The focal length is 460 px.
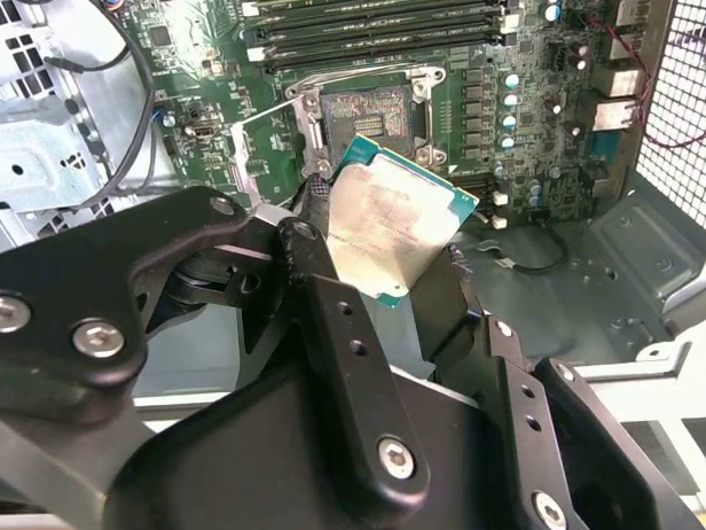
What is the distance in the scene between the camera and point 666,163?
9.91 inches

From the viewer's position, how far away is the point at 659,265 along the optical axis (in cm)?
23.7

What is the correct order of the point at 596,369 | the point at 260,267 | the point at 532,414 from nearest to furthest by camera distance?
1. the point at 532,414
2. the point at 260,267
3. the point at 596,369

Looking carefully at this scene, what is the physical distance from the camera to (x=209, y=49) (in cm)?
27.9

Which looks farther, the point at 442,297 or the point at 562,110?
the point at 562,110

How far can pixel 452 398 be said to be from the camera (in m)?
0.089

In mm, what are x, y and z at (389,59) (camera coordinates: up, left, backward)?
(128, -22, -280)

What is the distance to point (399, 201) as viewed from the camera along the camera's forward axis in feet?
0.459

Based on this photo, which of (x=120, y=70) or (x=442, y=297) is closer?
(x=442, y=297)

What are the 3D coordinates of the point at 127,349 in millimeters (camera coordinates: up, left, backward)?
(-11, 31, -61)

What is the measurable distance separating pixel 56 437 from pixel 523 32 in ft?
0.993

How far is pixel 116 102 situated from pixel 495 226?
282 mm

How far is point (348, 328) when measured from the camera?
0.082m

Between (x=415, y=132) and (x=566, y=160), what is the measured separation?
11.0 cm

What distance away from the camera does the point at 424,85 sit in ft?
0.936

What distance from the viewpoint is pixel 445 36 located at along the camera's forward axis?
0.891ft

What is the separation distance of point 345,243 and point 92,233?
8.4 centimetres

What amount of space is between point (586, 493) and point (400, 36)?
25.8cm

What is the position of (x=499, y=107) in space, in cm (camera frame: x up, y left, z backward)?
(10.3, -9.6, -29.7)

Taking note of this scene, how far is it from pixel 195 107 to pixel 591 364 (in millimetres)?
282

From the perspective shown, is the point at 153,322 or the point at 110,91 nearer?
the point at 153,322

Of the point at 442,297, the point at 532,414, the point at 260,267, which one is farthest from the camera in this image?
the point at 442,297

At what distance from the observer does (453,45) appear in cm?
27.5
